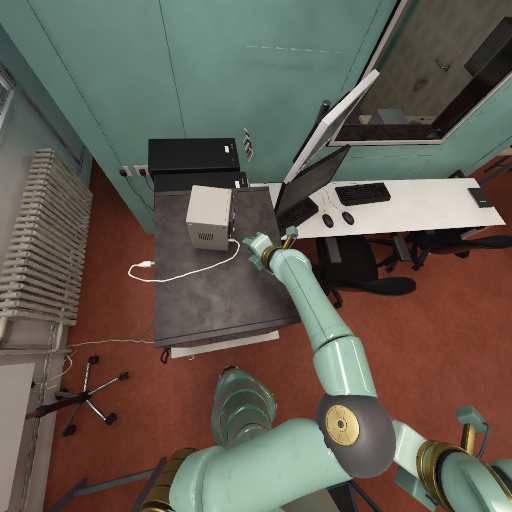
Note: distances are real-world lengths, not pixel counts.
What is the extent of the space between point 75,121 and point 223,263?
114.1cm

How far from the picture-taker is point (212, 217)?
1.955 ft

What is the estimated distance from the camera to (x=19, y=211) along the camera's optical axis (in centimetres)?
138.6

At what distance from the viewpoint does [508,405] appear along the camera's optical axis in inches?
77.99

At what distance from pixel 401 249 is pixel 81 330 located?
2585 mm

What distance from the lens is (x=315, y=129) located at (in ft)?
2.860

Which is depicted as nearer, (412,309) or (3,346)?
(3,346)

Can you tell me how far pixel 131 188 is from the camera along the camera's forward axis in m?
1.581

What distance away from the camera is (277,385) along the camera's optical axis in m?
1.809

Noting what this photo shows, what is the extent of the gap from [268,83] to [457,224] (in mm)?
1835

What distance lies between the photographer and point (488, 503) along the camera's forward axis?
0.196 meters

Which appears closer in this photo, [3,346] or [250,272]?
[250,272]

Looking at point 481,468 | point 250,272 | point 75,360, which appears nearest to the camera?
point 481,468

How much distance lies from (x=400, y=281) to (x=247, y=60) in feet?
4.902

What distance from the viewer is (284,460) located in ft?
0.884

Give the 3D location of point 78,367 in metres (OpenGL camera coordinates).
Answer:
(-1.389, -0.872, -1.685)

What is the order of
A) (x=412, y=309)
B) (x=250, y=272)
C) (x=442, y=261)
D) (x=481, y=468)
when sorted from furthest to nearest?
(x=442, y=261) > (x=412, y=309) > (x=250, y=272) > (x=481, y=468)

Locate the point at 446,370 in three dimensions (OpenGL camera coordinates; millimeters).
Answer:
(1799, -1081, -2034)

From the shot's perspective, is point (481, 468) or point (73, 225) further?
point (73, 225)

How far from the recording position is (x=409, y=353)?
6.735ft

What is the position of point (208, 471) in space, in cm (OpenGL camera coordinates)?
(-6.9, -31.5, -31.5)

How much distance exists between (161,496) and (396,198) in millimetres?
2145

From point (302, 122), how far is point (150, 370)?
2.127 m
